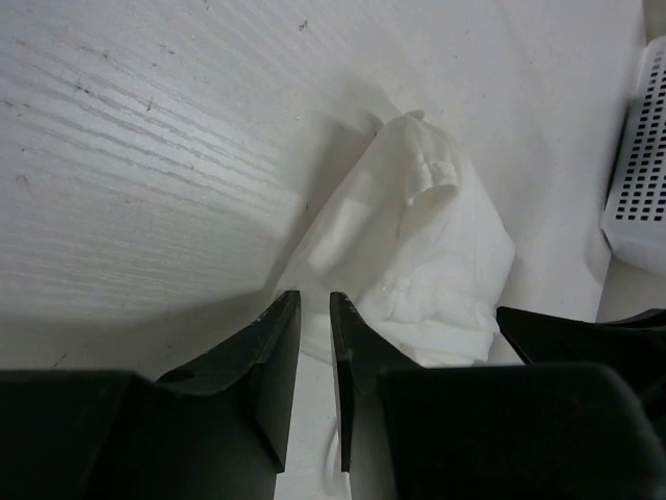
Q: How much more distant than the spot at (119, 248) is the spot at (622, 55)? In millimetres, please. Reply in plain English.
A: The spot at (622, 55) sits 368 millimetres further back.
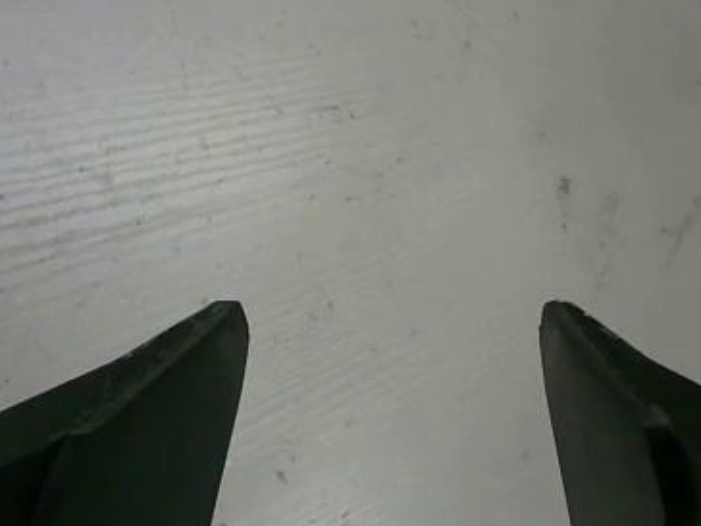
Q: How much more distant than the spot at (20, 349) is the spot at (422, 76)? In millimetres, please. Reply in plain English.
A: The spot at (422, 76) sits 83 millimetres further back.
